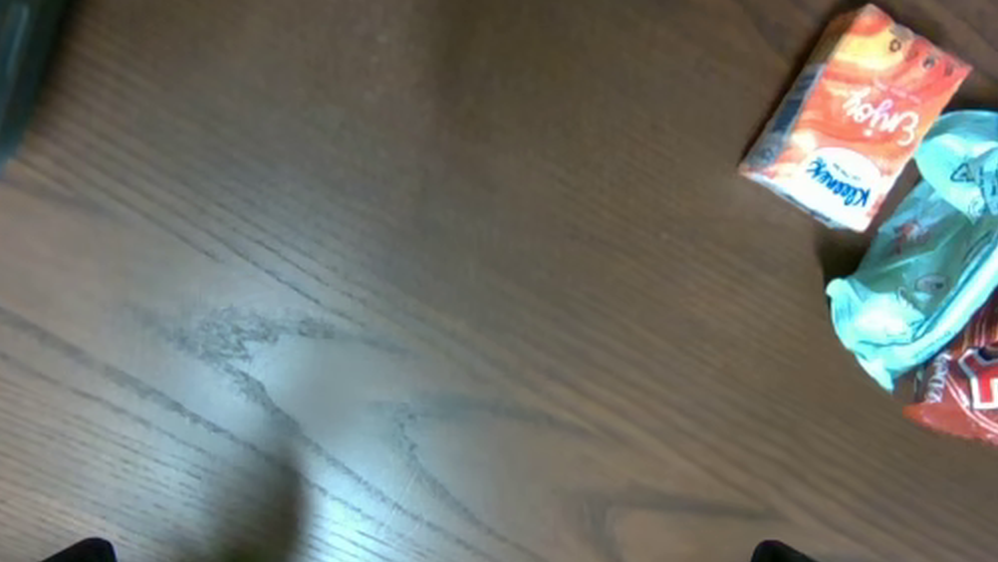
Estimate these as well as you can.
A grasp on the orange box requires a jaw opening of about 54 mm.
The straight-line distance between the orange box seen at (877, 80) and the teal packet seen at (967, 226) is 75 mm.
